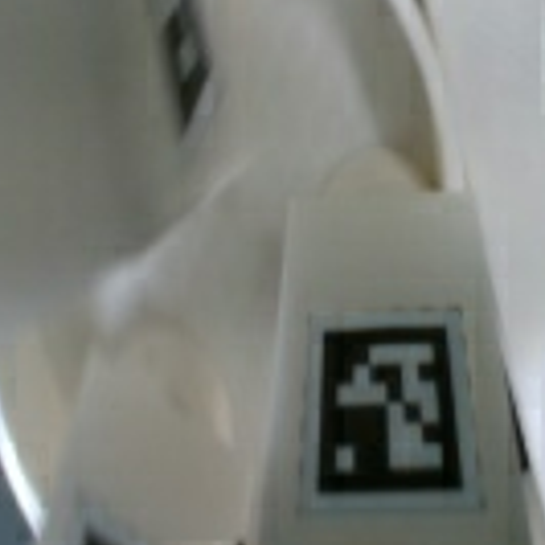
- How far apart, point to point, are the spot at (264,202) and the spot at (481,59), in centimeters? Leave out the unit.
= 5.5
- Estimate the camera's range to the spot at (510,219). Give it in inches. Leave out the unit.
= 4.9
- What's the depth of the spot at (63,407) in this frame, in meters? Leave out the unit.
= 0.170
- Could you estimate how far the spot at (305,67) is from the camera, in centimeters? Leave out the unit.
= 14.4
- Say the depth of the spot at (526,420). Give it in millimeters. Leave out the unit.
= 135
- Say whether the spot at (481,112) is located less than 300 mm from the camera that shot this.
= Yes
